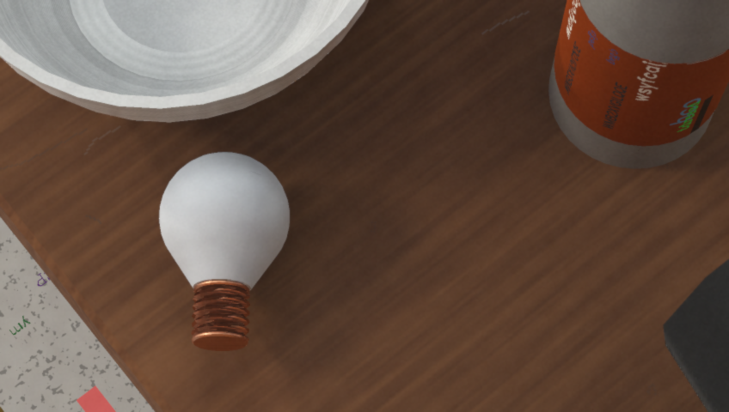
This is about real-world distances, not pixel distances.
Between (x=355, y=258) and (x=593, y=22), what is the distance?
0.090 meters

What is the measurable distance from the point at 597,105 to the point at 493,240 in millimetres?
45

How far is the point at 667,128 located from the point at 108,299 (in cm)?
14.5

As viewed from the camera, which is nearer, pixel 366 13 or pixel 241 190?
pixel 241 190

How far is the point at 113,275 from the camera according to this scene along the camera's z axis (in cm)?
43.1

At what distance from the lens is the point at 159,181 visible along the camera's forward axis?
17.33 inches

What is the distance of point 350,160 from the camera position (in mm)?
442

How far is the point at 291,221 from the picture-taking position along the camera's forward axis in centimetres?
43.6

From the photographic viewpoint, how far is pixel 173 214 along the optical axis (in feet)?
1.340

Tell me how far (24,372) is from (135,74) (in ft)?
2.326

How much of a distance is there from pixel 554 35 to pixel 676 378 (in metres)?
0.098

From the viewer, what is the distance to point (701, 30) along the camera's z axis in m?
0.372

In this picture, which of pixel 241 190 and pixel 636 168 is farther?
pixel 636 168

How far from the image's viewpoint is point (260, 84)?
0.400 m

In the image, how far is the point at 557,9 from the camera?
458 mm

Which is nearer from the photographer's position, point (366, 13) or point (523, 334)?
point (523, 334)

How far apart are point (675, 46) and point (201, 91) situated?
5.00 inches

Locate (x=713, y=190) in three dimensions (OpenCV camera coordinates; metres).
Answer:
(0.090, -0.004, 0.439)

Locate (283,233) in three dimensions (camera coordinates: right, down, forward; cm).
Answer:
(-2.0, 0.7, 41.4)

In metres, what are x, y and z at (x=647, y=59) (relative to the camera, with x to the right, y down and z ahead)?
(0.064, -0.033, 0.384)

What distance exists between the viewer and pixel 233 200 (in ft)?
1.327
